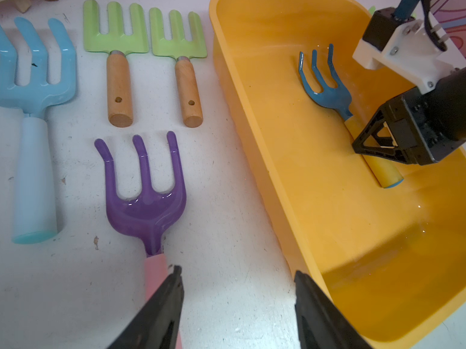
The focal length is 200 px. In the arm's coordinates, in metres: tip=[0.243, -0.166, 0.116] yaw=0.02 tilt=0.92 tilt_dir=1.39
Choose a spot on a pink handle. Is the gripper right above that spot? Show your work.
Pink handle: pixel (156, 275)
Where the gripper would land: (207, 277)
Error right in the image ~ -0.044 m
Error up in the image ~ 0.002 m
Image right, in the arm's axes = (cos(yaw), sin(yaw)) = (cos(0.02), sin(0.02)) = (1.000, 0.020)
Image up, in the arm's axes = (-sin(yaw), cos(yaw)) = (-0.020, 1.000)
Move = error right * image right + error up * image up = -0.044 * (1.000, 0.020) + 0.002 * (-0.020, 1.000) = (-0.044, 0.001) m
Target = tip + move = (0.243, -0.166) + (-0.044, 0.001) = (0.199, -0.165) m
Distance to move = sqrt((-0.044)**2 + 0.001**2) = 0.044 m
Lined up (within 0.02 m)? 0.044 >= 0.02, so no
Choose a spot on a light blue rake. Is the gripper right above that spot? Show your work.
Light blue rake: pixel (31, 87)
Where the gripper would land: (207, 277)
Error right in the image ~ -0.185 m
Error up in the image ~ 0.160 m
Image right, in the arm's axes = (cos(yaw), sin(yaw)) = (cos(0.02), sin(0.02)) = (1.000, 0.020)
Image up, in the arm's axes = (-sin(yaw), cos(yaw)) = (-0.020, 1.000)
Move = error right * image right + error up * image up = -0.185 * (1.000, 0.020) + 0.160 * (-0.020, 1.000) = (-0.188, 0.156) m
Target = tip + move = (0.243, -0.166) + (-0.188, 0.156) = (0.055, -0.010) m
Distance to move = sqrt((-0.188)**2 + 0.156**2) = 0.244 m
Lined up (within 0.02 m)? 0.244 >= 0.02, so no
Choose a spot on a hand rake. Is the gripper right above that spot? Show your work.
Hand rake: pixel (327, 93)
Where the gripper would land: (207, 277)
Error right in the image ~ 0.162 m
Error up in the image ~ 0.230 m
Image right, in the arm's axes = (cos(yaw), sin(yaw)) = (cos(0.02), sin(0.02)) = (1.000, 0.020)
Image up, in the arm's axes = (-sin(yaw), cos(yaw)) = (-0.020, 1.000)
Move = error right * image right + error up * image up = 0.162 * (1.000, 0.020) + 0.230 * (-0.020, 1.000) = (0.157, 0.233) m
Target = tip + move = (0.243, -0.166) + (0.157, 0.233) = (0.400, 0.067) m
Distance to move = sqrt(0.157**2 + 0.233**2) = 0.281 m
Lined up (within 0.02 m)? 0.281 >= 0.02, so no
